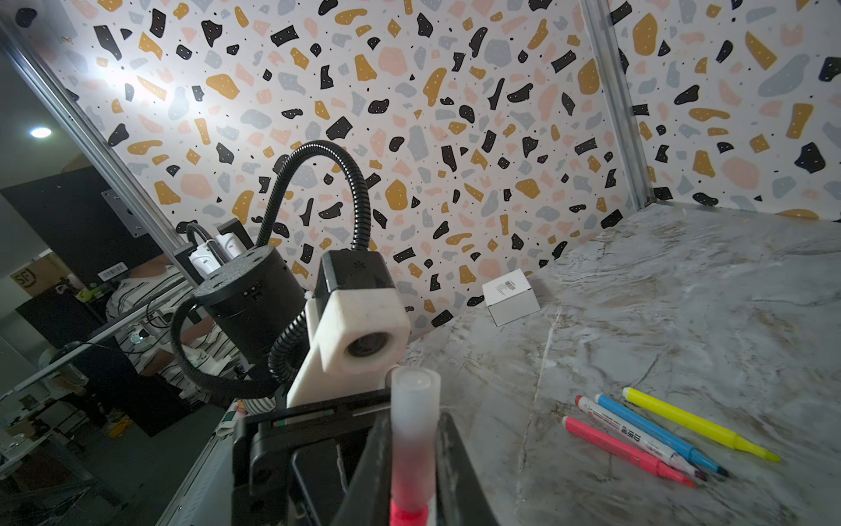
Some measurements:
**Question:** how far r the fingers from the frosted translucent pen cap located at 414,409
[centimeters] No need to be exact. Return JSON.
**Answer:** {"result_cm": 2}

